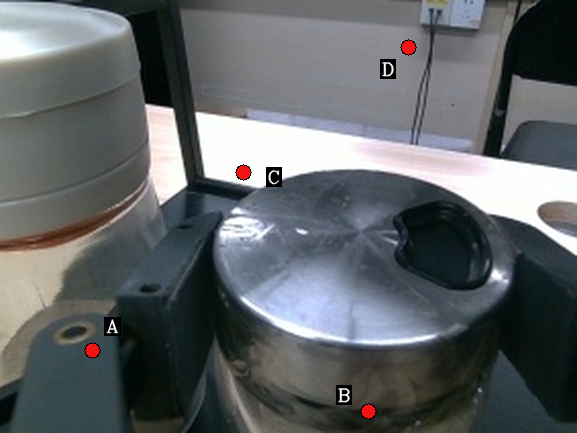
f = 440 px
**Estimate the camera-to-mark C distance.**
About 0.381 m

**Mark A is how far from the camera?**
About 0.063 m

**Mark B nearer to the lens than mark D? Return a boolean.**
True

